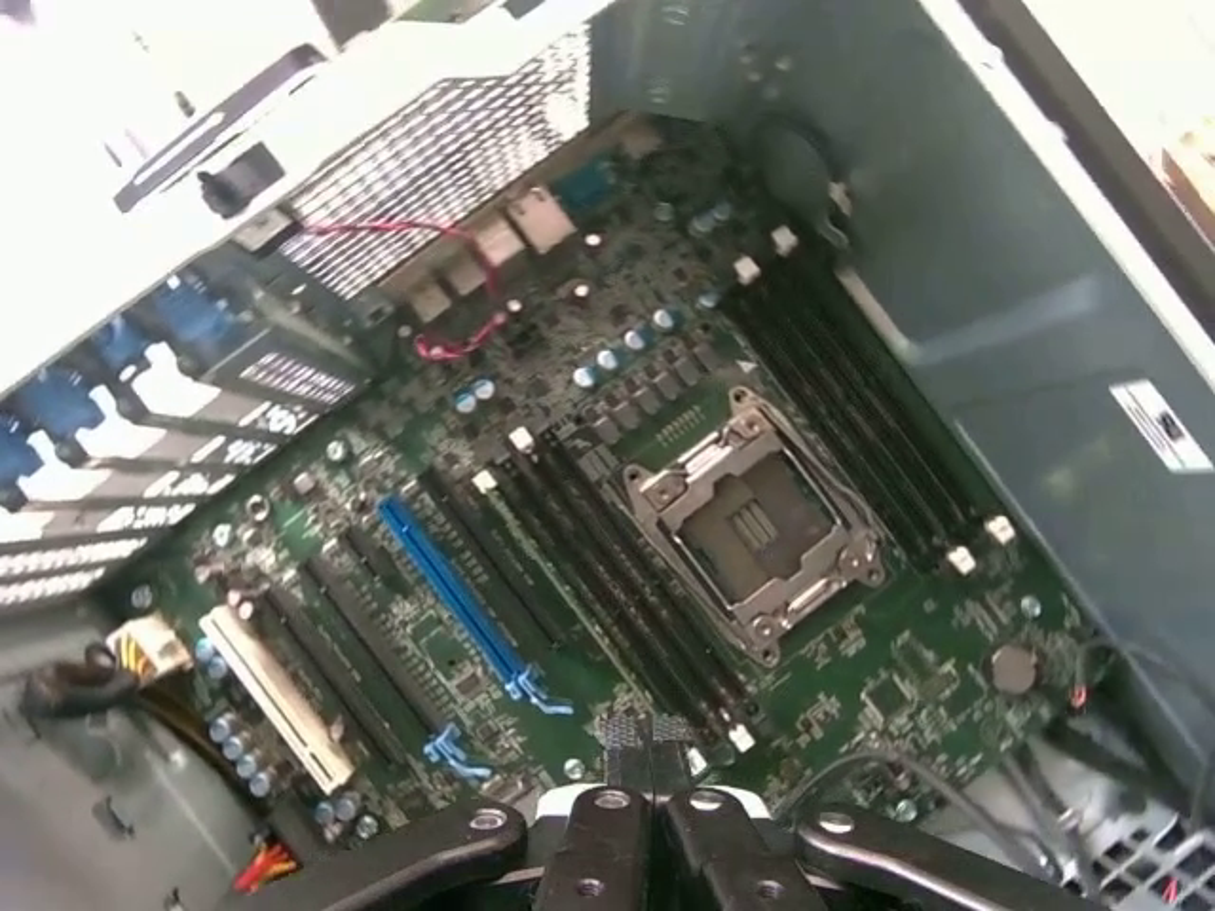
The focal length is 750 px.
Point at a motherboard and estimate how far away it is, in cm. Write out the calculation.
Location: (672, 494)
Endpoints: (269, 806), (903, 373)
Apparent span = sqrt((903 - 269)^2 + (806 - 373)^2) = 768 px
Real span ≈ 31.9 cm
Depth = focal length * real span / apparent span = 750 * 31.9 / 768 = 31.2 cm
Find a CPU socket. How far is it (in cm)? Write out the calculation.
Location: (766, 530)
Endpoints: (699, 444), (820, 604)
Apparent span = sqrt((820 - 699)^2 + (604 - 444)^2) = 201 px
Real span ≈ 8.3 cm
Depth = focal length * real span / apparent span = 750 * 8.3 / 201 = 31.0 cm
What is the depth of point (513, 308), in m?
0.301
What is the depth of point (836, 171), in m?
0.269
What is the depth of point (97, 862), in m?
0.232
